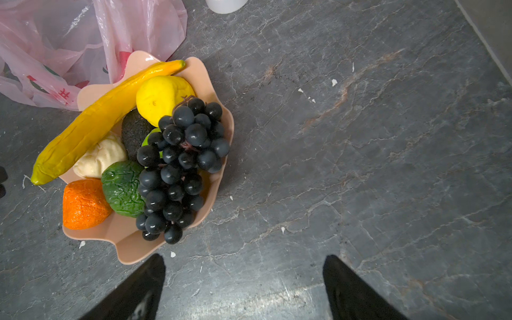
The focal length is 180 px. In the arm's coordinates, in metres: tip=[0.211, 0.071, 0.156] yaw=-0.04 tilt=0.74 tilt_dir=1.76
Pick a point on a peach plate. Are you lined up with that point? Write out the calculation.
Peach plate: pixel (118, 231)
Where the gripper would land if it went straight down: (267, 229)
Error right in the picture ≈ -0.184 m
Error up in the picture ≈ 0.001 m
Picture right, in the arm's axes = (cos(yaw), sin(yaw)) = (cos(-0.04), sin(-0.04)) = (0.999, -0.040)
Picture up, in the arm's axes = (-sin(yaw), cos(yaw)) = (0.040, 0.999)
Move = error right × picture right + error up × picture up = -0.184 × (0.999, -0.040) + 0.001 × (0.040, 0.999) = (-0.184, 0.008) m
Target = tip + move = (0.211, 0.071) + (-0.184, 0.008) = (0.027, 0.079) m
Length of the move = √((-0.184)² + 0.008²) = 0.184 m
Lined up (within 0.02 m)? 0.184 ≥ 0.02, so no
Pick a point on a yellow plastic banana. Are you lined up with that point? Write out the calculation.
Yellow plastic banana: pixel (93, 123)
Where the gripper would land if it went straight down: (267, 229)
Error right in the picture ≈ -0.190 m
Error up in the picture ≈ 0.118 m
Picture right, in the arm's axes = (cos(yaw), sin(yaw)) = (cos(-0.04), sin(-0.04)) = (0.999, -0.040)
Picture up, in the arm's axes = (-sin(yaw), cos(yaw)) = (0.040, 0.999)
Move = error right × picture right + error up × picture up = -0.190 × (0.999, -0.040) + 0.118 × (0.040, 0.999) = (-0.185, 0.125) m
Target = tip + move = (0.211, 0.071) + (-0.185, 0.125) = (0.026, 0.196) m
Length of the move = √((-0.185)² + 0.125²) = 0.223 m
Lined up (within 0.02 m)? 0.223 ≥ 0.02, so no
